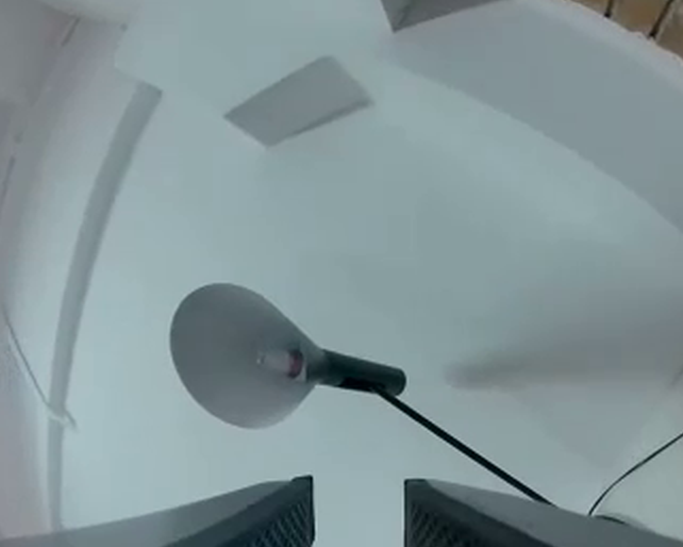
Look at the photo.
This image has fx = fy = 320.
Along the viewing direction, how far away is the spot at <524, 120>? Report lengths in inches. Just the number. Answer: 12.4
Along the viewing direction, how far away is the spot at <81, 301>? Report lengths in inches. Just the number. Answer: 34.3
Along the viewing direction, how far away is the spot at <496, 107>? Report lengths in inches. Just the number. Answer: 12.9
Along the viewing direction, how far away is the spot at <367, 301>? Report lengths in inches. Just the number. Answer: 20.7
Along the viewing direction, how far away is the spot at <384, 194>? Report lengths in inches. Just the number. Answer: 20.6
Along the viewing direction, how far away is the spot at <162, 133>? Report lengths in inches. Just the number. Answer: 29.5
